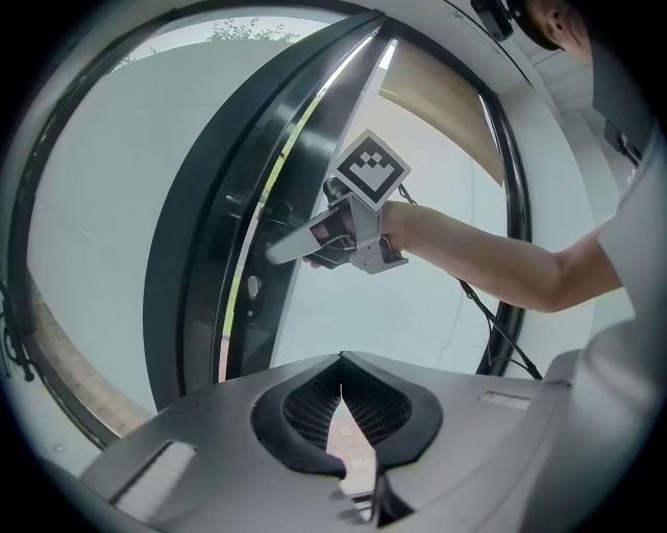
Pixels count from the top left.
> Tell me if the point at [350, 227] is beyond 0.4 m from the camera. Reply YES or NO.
NO
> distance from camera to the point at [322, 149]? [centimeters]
25 cm
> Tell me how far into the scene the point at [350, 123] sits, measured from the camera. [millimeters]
275 mm
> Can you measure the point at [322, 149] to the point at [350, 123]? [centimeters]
12 cm
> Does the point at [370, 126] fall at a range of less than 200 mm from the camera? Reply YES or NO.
NO
